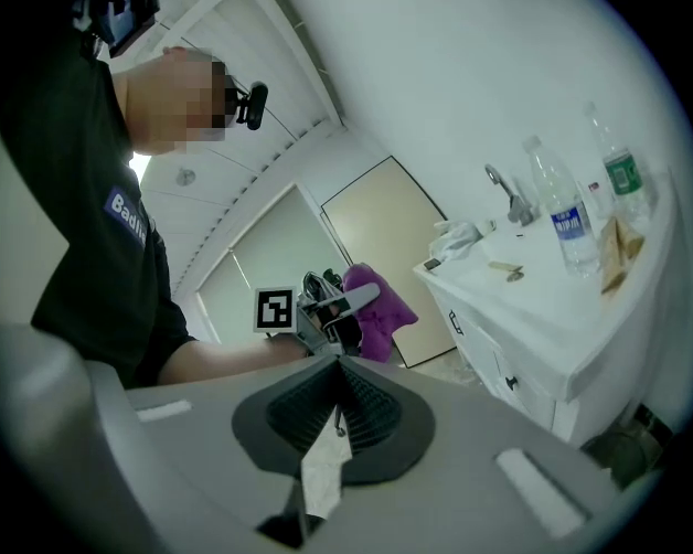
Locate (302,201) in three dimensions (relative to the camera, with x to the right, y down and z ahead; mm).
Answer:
(-633, -1099, 2260)

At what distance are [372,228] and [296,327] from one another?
4.702 ft

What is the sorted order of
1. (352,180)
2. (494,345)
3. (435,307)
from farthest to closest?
(352,180)
(435,307)
(494,345)

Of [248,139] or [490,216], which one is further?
[248,139]

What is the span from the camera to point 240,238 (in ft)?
8.669

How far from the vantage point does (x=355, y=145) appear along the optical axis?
5.935ft

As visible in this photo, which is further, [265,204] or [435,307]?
[265,204]

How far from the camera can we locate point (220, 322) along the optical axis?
308.7 centimetres

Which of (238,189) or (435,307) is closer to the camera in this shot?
(435,307)

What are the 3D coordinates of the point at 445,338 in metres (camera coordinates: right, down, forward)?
(0.870, 0.542, 1.308)

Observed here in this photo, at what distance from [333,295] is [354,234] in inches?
24.44

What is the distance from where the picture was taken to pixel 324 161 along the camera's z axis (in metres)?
1.943

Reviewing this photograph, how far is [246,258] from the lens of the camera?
265.3 centimetres

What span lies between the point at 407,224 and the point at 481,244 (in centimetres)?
76.3

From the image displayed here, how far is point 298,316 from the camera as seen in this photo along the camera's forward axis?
8.52 inches

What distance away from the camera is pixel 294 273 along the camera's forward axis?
244.7cm

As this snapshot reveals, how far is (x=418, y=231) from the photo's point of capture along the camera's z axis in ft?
4.495

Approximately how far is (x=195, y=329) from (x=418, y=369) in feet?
15.166

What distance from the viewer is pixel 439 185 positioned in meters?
1.040

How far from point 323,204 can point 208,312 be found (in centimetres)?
369.4

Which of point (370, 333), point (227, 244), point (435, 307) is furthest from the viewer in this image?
point (227, 244)

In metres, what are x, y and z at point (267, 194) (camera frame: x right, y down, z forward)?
(-1.172, -1.222, 2.196)

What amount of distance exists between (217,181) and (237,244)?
121.4cm
